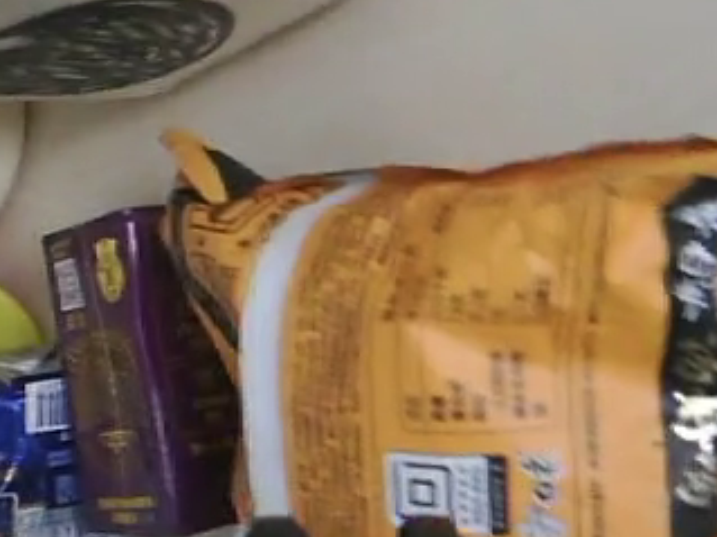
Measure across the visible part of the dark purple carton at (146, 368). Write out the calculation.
Real size ≈ 8.5 cm
Endpoints: (122, 209), (173, 536)
Size in the image = √((173 − 122)² + (536 − 209)²) = 331 px
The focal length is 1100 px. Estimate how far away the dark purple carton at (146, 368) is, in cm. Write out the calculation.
Depth = focal length × real size / size in the image = 1100 × 8.5 / 331 = 28.2 cm
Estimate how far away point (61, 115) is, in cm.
35.7
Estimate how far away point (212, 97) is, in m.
0.304
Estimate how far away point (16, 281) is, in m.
0.383
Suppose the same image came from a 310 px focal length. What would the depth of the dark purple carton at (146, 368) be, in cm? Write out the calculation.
Depth = focal length × real size / size in the image = 310 × 8.5 / 331 = 8.0 cm
